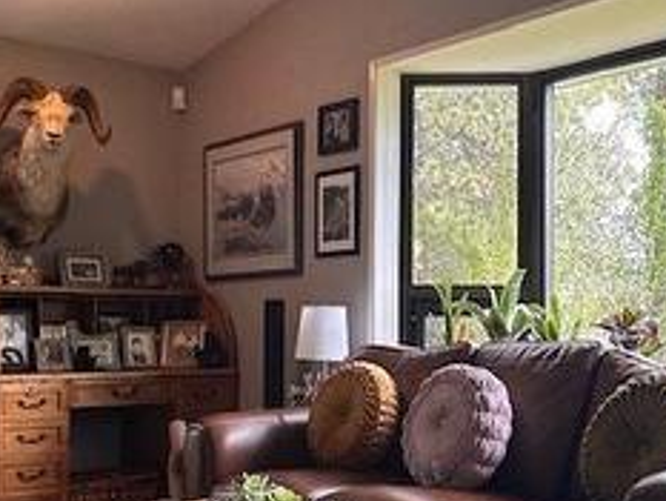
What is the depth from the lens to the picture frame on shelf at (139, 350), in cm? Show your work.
Edge pixels: (139, 326), (139, 368)
Actual span parallel to the image plane ≈ 22.1 cm
Span in pixels = 368 - 326 = 42 px
Focal length ≈ 970 px
Depth = focal length * actual span / span in pixels = 970 * 22.1 / 42 = 510.4 cm
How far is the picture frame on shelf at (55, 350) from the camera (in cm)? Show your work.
Edge pixels: (53, 325), (53, 371)
Actual span parallel to the image plane ≈ 23.0 cm
Span in pixels = 371 - 325 = 46 px
Depth = focal length * actual span / span in pixels = 970 * 23.0 / 46 = 485.0 cm
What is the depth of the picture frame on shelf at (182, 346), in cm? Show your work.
Edge pixels: (182, 320), (182, 367)
Actual span parallel to the image plane ≈ 25.0 cm
Span in pixels = 367 - 320 = 47 px
Depth = focal length * actual span / span in pixels = 970 * 25.0 / 47 = 516.0 cm
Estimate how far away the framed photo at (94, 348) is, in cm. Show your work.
Edge pixels: (74, 350), (120, 350)
Actual span parallel to the image plane ≈ 23.2 cm
Span in pixels = 120 - 74 = 46 px
Depth = focal length * actual span / span in pixels = 970 * 23.2 / 46 = 489.2 cm
